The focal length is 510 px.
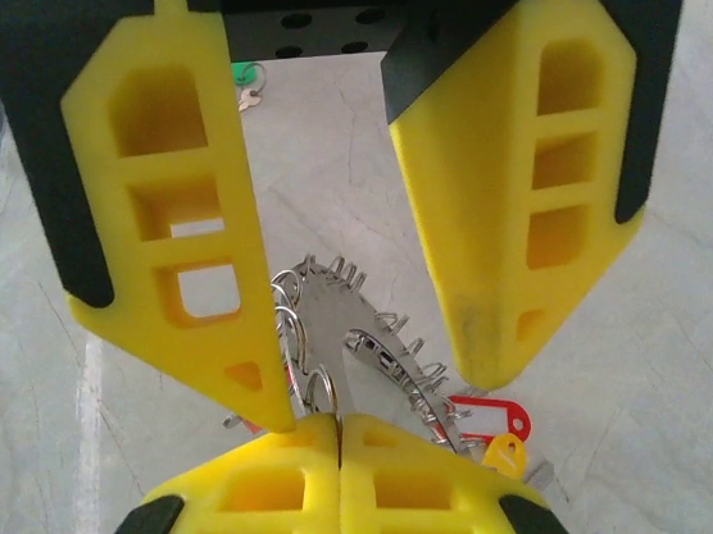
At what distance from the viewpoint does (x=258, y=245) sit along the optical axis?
0.07m

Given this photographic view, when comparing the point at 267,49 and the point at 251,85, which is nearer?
the point at 267,49

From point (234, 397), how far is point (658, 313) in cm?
29.5

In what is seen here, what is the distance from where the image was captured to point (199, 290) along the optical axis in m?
0.28

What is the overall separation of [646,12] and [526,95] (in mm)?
20

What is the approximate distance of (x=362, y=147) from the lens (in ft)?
1.10

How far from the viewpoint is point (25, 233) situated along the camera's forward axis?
0.939 feet

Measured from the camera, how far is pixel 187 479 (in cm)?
6.8

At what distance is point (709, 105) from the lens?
1.255ft

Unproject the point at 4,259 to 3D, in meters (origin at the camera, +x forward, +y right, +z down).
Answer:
(0.278, -0.202, -0.004)

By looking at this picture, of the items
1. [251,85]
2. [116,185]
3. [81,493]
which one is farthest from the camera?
[251,85]

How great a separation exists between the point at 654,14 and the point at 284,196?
0.26 metres

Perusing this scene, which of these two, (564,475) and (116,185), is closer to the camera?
(116,185)

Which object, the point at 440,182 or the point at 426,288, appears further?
the point at 426,288

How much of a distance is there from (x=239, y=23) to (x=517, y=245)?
0.217 feet

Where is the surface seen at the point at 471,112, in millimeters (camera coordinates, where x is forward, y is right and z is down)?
(83, 19, -25)

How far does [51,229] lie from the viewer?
59 millimetres

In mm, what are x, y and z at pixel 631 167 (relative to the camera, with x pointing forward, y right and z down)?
(79, 42, -15)

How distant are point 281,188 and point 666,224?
0.25 m

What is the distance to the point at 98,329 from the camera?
64mm

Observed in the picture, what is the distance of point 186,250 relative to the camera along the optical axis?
64 millimetres

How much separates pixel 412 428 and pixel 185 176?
22.0 centimetres

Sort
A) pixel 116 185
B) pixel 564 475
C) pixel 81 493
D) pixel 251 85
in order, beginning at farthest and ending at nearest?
pixel 251 85
pixel 564 475
pixel 81 493
pixel 116 185
